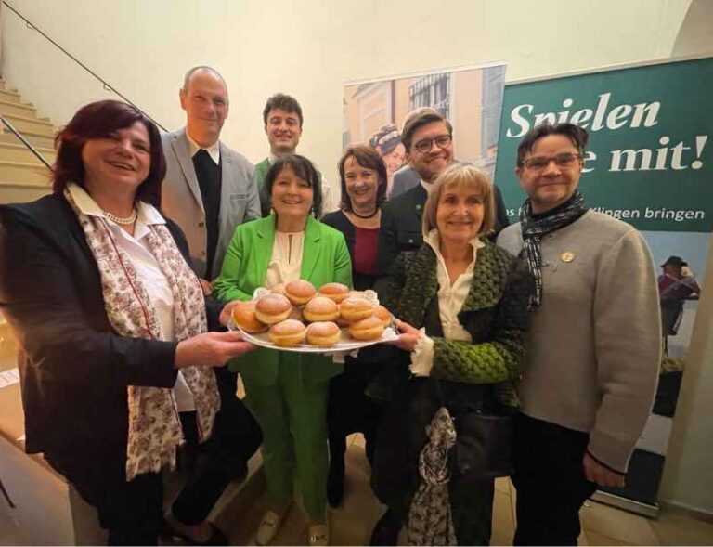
The floral patterned scarf at (x=145, y=323) appears at a camera distance of 37 in.
The black shoe at (x=189, y=540) appears at a camera distance of 51 in.
The black scarf at (x=541, y=230) appears at a camera distance of 43 in.
The green trousers at (x=293, y=437) appears at a camera distance of 52 in.
The spot at pixel (x=269, y=410) appears at a camera distance of 51 in.
The eyeglasses at (x=546, y=161) appears at a camera distance of 42 in.
The camera is separated from the spot at pixel (x=99, y=449) by 38 in.
